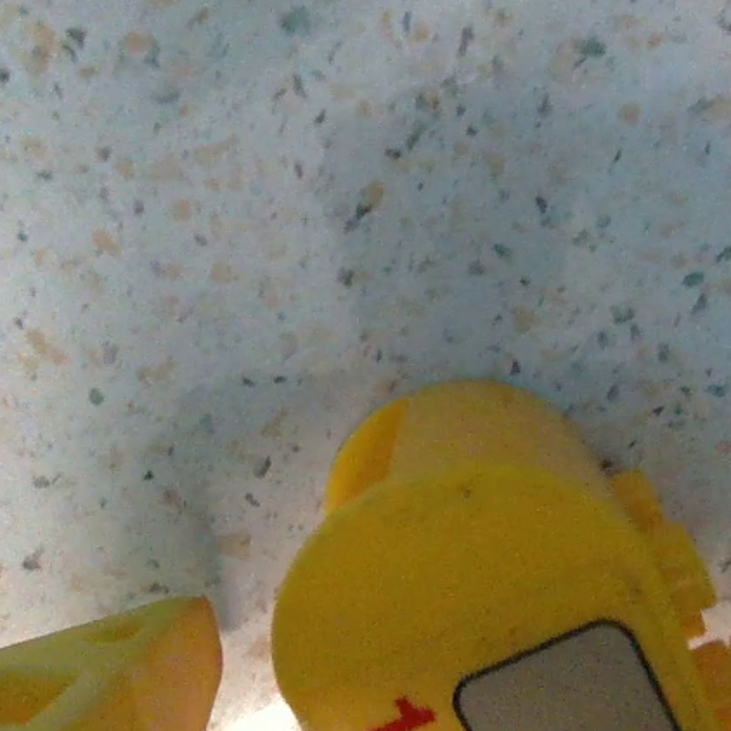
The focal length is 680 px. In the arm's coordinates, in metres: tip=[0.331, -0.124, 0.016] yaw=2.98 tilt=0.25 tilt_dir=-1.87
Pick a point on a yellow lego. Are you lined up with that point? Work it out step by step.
Yellow lego: at (489, 605)
Going straight down, the gripper lands at: (473, 631)
Gap right in the picture ≈ 0.001 m
Gap up in the picture ≈ 0.019 m
Picture right, in the arm's axes = (cos(yaw), sin(yaw)) = (cos(2.98), sin(2.98)) = (-0.987, 0.161)
Picture up, in the arm's axes = (-sin(yaw), cos(yaw)) = (-0.161, -0.987)
Move = gap right × picture right + gap up × picture up = 0.001 × (-0.987, 0.161) + 0.019 × (-0.161, -0.987) = (-0.004, -0.019) m
Goal = tip + move = (0.331, -0.124) + (-0.004, -0.019) = (0.327, -0.143) m
Length of the move = √((-0.004)² + (-0.019)²) = 0.019 m
Lined up (within 0.02 m)? 0.019 < 0.02, so yes
